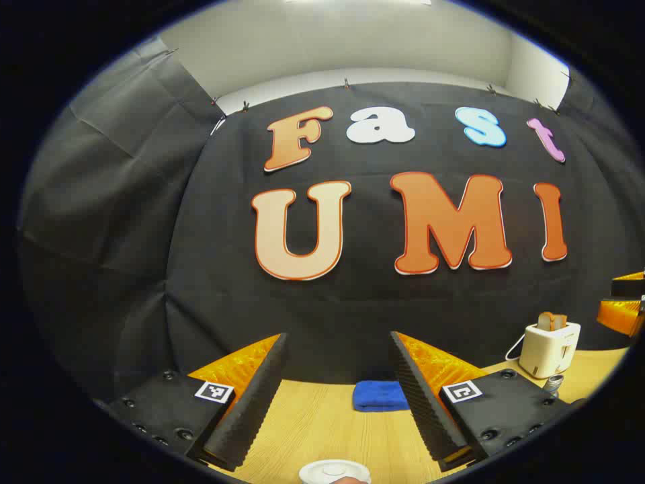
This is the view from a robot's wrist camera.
> Does the photo show a blue cloth? Return a boolean.
true
